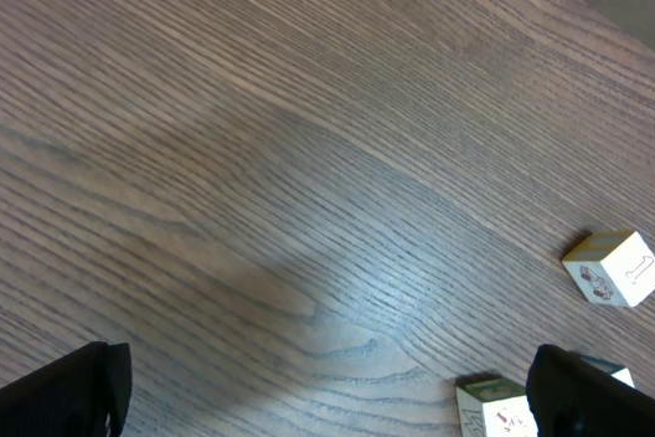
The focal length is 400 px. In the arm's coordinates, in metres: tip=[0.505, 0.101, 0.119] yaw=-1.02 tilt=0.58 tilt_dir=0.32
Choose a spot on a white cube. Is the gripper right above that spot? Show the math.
White cube: pixel (617, 272)
Going straight down, the gripper lands at: (277, 312)
Error right in the picture ≈ 0.178 m
Error up in the picture ≈ 0.024 m
Picture right, in the arm's axes = (cos(yaw), sin(yaw)) = (cos(-1.02), sin(-1.02)) = (0.523, -0.852)
Picture up, in the arm's axes = (-sin(yaw), cos(yaw)) = (0.852, 0.523)
Move = error right × picture right + error up × picture up = 0.178 × (0.523, -0.852) + 0.024 × (0.852, 0.523) = (0.114, -0.139) m
New position = tip + move = (0.505, 0.101) + (0.114, -0.139) = (0.619, -0.038) m
Distance to move = √(0.114² + (-0.139)²) = 0.180 m
Lined up (within 0.02 m)? 0.180 ≥ 0.02, so no
